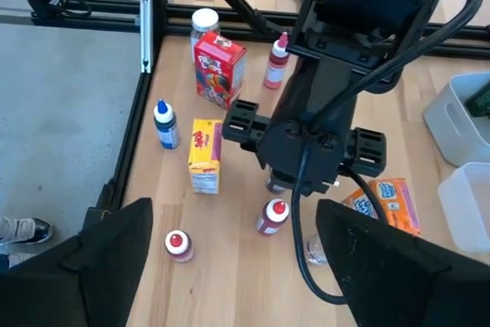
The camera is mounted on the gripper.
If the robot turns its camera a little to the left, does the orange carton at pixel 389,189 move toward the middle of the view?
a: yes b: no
b
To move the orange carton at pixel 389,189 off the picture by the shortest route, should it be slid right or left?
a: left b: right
b
